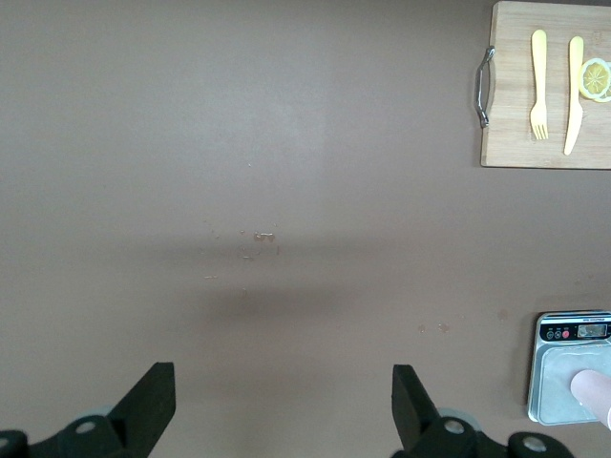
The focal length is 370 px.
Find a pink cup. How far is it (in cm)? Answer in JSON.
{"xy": [590, 386], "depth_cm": 59.2}
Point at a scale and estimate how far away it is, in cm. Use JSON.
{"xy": [571, 339], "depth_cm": 63.1}
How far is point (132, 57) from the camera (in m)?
0.506
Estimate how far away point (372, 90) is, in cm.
55.0
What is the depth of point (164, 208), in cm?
54.4
